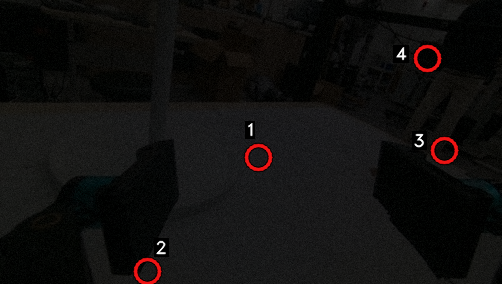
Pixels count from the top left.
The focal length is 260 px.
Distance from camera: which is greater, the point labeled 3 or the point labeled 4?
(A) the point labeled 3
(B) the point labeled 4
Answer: B
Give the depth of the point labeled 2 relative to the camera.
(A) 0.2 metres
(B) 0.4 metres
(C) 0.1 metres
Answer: A
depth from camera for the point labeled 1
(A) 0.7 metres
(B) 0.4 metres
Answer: B
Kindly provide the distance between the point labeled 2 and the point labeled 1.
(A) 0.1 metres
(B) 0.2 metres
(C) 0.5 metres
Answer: B
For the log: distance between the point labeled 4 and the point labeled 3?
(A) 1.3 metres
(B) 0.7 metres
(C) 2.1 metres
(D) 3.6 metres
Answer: A
